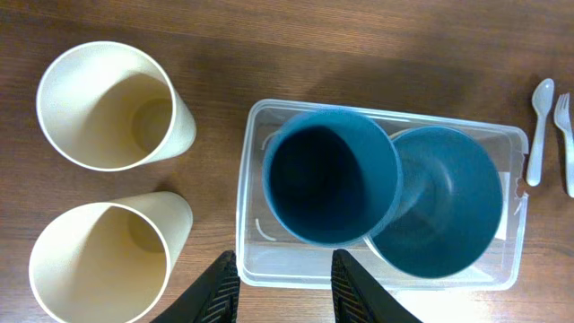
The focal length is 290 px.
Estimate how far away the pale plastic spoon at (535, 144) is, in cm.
43.5
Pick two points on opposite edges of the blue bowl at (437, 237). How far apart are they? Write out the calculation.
Real size ~ 16.3 cm
Edges: (424, 276), (457, 131)
Size in pixels = sqrt((457 - 424)**2 + (276 - 131)**2) = 149 px
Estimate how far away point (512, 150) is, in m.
0.329
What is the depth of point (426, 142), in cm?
34.6
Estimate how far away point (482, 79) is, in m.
0.426
